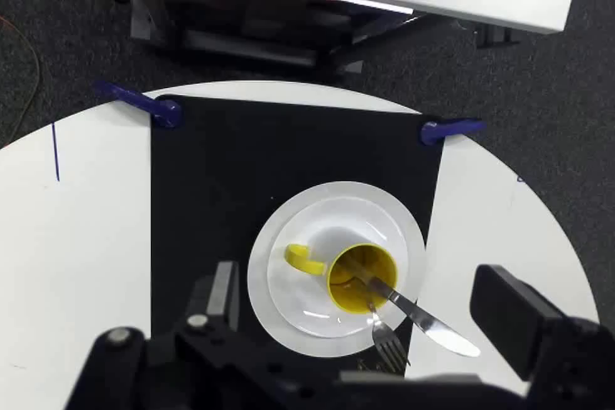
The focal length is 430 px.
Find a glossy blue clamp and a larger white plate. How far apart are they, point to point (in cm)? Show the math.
Glossy blue clamp: pixel (436, 129), depth: about 54.6 cm
Larger white plate: pixel (316, 346), depth: about 58.0 cm
Difference across the image: about 32.1 cm
Depth difference = 58.0 - 54.6 = 3.4 cm
Total distance = sqrt(difference across the image^2 + depth difference^2) = sqrt(32.1^2 + 3.4^2) = 32.3 cm
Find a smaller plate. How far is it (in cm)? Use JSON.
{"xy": [308, 309], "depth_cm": 56.8}
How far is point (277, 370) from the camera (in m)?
0.093
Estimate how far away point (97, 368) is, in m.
0.096
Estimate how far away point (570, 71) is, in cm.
136.2
